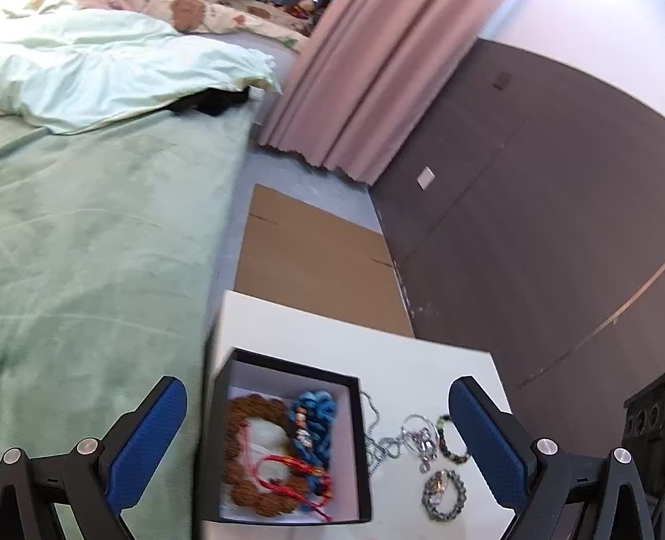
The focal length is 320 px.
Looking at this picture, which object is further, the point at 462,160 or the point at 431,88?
the point at 431,88

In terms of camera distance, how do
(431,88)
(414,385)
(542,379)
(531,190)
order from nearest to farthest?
(414,385)
(542,379)
(531,190)
(431,88)

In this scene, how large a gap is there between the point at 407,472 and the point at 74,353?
0.32m

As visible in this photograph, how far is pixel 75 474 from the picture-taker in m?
0.04

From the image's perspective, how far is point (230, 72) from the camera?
563 millimetres

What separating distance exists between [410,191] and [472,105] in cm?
52.6

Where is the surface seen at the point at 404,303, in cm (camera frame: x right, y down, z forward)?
(29.0, 13.1, 124.7)

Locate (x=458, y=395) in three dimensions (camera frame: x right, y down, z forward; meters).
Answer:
(0.044, 0.043, 0.097)

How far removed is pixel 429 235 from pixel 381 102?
0.72 meters

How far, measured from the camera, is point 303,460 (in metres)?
0.19

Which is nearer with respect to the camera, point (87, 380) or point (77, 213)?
point (87, 380)

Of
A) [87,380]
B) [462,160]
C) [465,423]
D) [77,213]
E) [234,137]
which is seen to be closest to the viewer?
[465,423]

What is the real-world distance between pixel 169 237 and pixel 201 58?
478mm

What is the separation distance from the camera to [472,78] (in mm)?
1211

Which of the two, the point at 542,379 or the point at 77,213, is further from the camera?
the point at 542,379

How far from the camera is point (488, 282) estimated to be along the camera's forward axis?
3.003 ft

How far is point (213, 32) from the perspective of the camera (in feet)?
3.66

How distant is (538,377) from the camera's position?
0.66 metres

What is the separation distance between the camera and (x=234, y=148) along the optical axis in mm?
522

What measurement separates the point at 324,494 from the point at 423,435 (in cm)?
15.8

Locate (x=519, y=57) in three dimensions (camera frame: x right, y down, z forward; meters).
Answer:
(0.816, -0.924, 0.950)

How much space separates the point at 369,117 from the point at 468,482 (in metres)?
1.54

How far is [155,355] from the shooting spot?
8.47 inches
